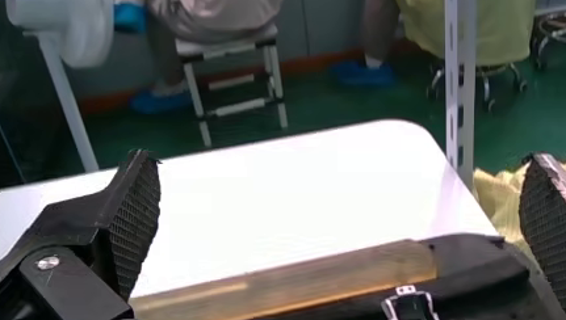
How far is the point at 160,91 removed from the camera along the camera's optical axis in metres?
2.464

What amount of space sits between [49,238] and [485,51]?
76.39 inches

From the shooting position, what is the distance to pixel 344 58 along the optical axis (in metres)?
2.640

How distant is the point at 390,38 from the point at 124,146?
1186 mm

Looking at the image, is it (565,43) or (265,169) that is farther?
(565,43)

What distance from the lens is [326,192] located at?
586 mm

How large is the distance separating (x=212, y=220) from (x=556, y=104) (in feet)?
6.645

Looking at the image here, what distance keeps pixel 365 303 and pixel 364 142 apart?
27.2 cm

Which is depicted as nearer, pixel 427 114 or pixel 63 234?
pixel 63 234

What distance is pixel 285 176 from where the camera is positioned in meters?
0.618

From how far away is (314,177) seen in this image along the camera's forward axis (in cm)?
60.9

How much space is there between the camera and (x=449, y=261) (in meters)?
0.448

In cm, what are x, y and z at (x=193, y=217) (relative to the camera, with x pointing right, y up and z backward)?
(-8.8, -5.6, -58.0)

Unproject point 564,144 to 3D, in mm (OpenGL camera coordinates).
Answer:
(996, 54, -1976)

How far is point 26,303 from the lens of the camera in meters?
0.101

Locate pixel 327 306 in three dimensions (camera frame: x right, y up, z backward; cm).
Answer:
(3.3, -10.6, -41.9)

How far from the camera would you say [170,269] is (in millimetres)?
516

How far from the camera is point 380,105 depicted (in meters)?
2.344

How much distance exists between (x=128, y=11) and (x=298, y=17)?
0.745 meters

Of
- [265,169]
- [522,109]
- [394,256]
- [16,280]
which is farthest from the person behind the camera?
[522,109]

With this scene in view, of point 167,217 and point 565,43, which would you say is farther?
point 565,43

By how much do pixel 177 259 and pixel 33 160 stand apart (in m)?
1.690

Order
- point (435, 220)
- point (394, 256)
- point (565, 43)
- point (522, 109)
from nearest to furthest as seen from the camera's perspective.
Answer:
1. point (394, 256)
2. point (435, 220)
3. point (522, 109)
4. point (565, 43)
